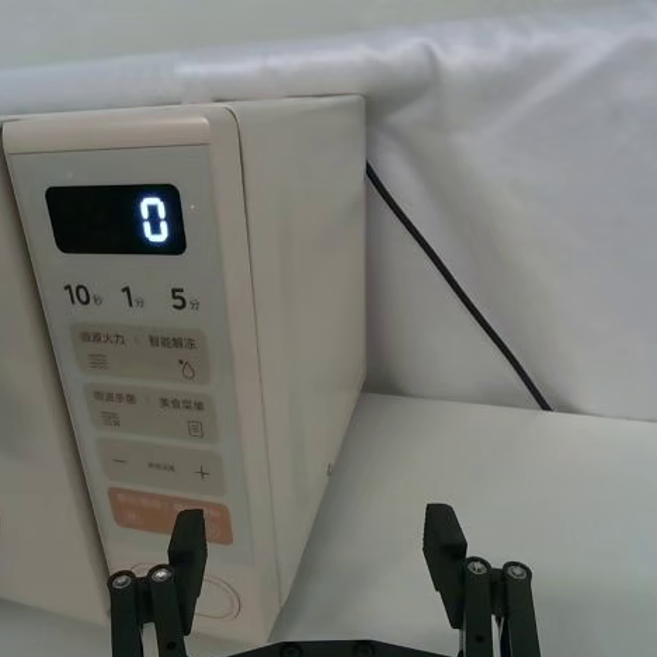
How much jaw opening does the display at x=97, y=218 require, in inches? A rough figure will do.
1 inch
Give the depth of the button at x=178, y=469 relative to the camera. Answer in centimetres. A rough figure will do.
23 centimetres
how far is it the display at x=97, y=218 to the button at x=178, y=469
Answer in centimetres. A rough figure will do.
11 centimetres
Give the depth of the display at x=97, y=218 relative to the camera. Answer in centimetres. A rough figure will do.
19 centimetres
